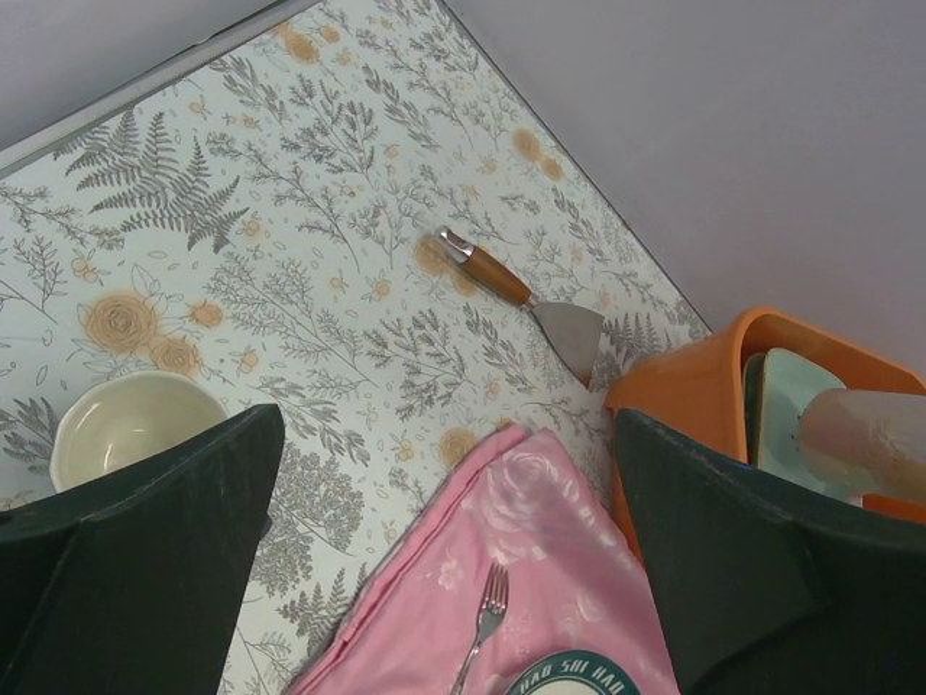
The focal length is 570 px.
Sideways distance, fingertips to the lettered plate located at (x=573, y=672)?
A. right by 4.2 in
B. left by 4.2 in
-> A
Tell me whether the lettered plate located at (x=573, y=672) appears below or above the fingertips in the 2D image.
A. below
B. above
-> A
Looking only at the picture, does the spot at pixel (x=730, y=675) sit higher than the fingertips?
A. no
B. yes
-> A
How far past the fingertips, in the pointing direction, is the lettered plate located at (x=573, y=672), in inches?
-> 0.7 in
